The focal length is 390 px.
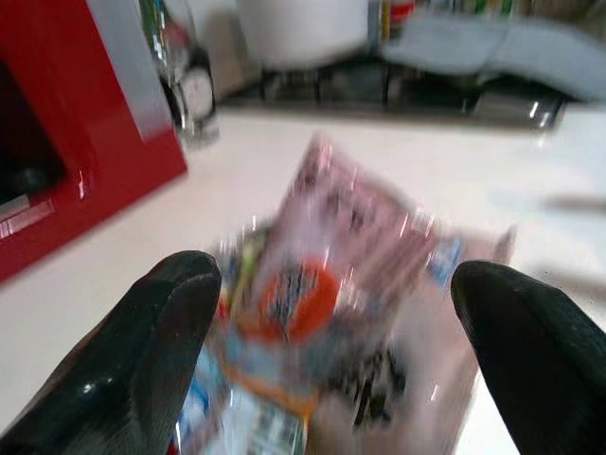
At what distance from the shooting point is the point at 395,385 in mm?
131

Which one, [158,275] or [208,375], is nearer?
[158,275]

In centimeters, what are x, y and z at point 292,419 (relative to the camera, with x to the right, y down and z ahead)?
(-0.4, 5.7, 11.4)

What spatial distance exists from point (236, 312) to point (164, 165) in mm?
259

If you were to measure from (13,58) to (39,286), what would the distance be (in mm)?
155

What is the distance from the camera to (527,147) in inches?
12.05

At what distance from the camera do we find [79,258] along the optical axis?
290 millimetres

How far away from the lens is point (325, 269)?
11.9 cm

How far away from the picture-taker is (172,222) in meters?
0.313

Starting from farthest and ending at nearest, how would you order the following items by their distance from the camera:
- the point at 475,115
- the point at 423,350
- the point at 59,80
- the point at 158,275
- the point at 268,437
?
the point at 475,115
the point at 59,80
the point at 423,350
the point at 268,437
the point at 158,275

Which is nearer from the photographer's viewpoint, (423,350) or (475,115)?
(423,350)

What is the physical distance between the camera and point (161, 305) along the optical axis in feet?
0.219

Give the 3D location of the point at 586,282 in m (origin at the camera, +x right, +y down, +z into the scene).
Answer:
(0.141, 0.027, 0.193)

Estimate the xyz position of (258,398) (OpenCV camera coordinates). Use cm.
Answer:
(-1.4, 5.1, 11.4)

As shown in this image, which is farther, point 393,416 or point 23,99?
point 23,99

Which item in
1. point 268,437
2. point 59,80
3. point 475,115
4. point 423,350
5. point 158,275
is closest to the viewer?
point 158,275

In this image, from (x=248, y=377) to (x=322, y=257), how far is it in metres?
0.043

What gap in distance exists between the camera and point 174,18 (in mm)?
440

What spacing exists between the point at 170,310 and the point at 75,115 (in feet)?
0.893

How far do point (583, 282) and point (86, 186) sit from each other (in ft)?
1.105

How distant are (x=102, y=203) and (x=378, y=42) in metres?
0.402

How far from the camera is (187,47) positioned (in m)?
0.445

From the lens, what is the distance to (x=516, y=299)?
7.5 centimetres
